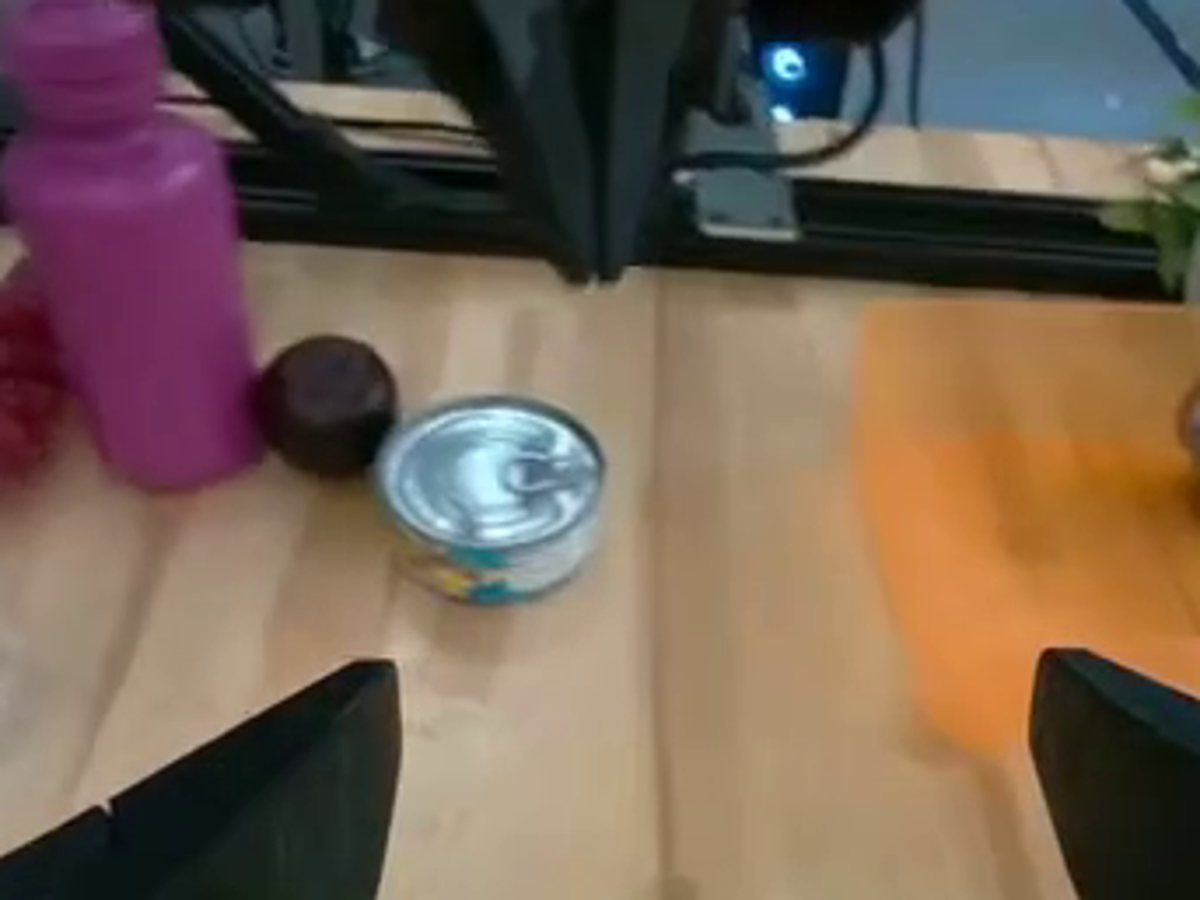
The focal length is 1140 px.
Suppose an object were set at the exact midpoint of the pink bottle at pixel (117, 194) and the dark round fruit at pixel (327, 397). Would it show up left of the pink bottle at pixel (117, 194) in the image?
no
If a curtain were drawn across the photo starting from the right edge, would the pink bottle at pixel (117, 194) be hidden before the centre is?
no
